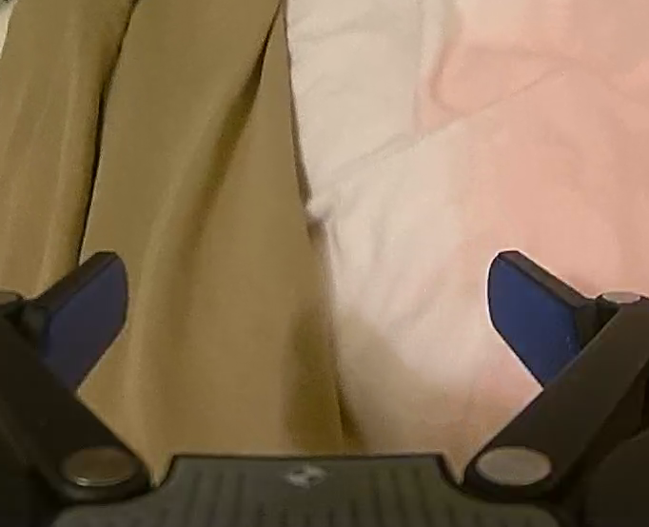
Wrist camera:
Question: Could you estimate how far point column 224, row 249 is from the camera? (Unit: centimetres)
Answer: 28.6

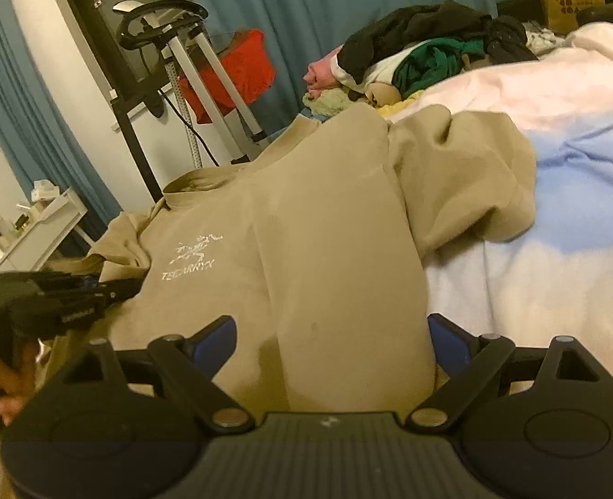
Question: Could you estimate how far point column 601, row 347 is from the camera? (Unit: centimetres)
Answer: 9.4

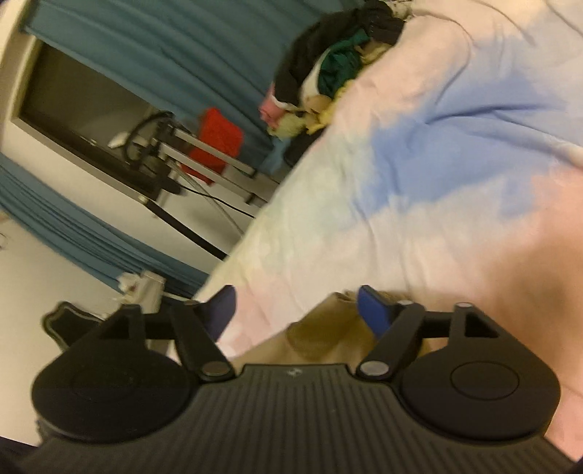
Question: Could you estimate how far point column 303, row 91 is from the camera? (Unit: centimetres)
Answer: 91.8

